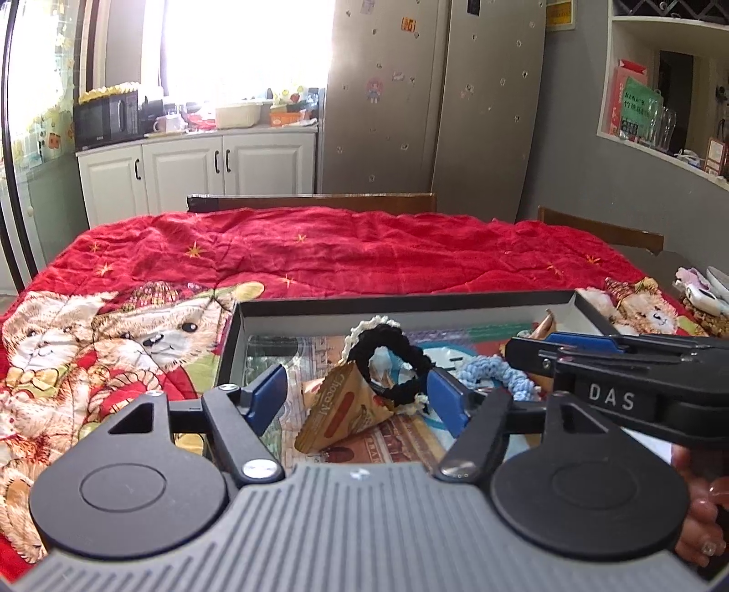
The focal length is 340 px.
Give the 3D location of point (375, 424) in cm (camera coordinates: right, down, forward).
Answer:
(0.8, 7.9, 18.9)

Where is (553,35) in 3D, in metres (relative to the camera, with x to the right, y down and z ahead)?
(0.882, -1.165, 1.030)

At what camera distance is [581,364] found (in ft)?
0.394

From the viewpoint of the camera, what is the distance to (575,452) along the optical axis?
5.8 centimetres

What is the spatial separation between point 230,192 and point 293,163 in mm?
352

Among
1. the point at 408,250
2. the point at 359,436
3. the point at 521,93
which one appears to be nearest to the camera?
the point at 359,436

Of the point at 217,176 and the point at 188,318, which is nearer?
the point at 188,318

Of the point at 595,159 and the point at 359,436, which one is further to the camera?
the point at 595,159

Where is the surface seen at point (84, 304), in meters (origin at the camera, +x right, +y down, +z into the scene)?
(-0.288, 0.015, 0.266)

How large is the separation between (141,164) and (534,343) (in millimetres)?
1846

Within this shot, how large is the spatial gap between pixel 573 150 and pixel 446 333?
1.316 m

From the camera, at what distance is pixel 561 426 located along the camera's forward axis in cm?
7.0

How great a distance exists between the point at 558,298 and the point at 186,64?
7.329 feet

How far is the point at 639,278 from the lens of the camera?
1.362 ft

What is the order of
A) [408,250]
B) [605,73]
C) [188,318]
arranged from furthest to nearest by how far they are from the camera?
[605,73] → [408,250] → [188,318]

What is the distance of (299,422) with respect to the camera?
0.195m

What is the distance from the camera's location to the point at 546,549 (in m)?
0.035

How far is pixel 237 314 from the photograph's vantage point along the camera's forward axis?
0.233 meters

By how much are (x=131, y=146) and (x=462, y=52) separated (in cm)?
159.9

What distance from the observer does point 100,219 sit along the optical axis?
58.17 inches

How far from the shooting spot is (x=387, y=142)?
1.224 m

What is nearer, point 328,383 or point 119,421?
point 119,421

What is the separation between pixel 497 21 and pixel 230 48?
4.851ft
